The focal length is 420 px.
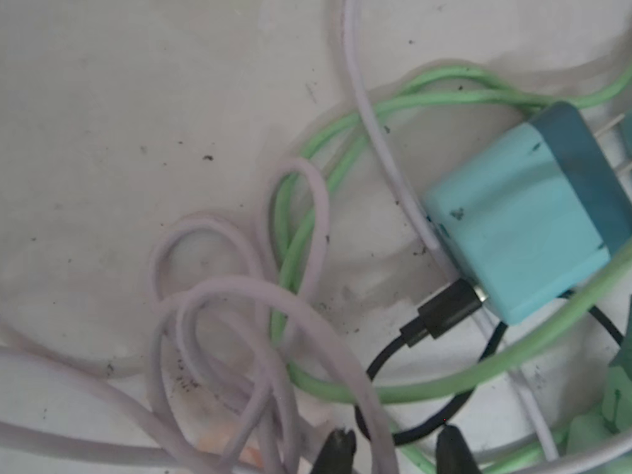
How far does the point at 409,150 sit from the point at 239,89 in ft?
0.174

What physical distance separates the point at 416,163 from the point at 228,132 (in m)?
0.057

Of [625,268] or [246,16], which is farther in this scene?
[246,16]

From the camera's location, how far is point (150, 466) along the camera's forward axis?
0.454 feet

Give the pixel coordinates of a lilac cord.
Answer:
[377, 442]

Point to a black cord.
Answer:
(380, 360)

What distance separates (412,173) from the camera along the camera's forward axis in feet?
0.417

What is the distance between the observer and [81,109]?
0.134 metres

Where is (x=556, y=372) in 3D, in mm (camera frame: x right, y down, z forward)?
(78, 41, 127)

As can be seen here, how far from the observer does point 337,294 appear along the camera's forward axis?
13.1 cm

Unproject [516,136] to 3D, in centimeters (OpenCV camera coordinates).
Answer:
(5.1, -2.4, 10.0)

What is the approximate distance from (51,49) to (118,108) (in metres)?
0.023

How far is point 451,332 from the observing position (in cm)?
12.9

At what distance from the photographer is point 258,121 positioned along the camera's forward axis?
13.0 centimetres

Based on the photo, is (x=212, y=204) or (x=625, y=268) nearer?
(x=625, y=268)

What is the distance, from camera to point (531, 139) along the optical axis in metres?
0.098

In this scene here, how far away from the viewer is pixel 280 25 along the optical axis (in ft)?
0.419
